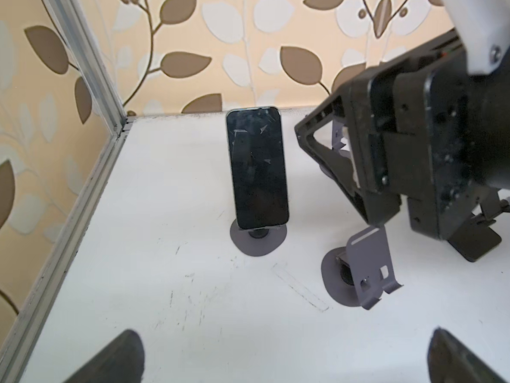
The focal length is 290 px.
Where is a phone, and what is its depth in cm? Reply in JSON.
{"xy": [255, 125], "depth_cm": 36.5}
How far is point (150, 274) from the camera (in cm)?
39.6
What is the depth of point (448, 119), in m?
0.10
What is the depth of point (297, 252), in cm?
42.1
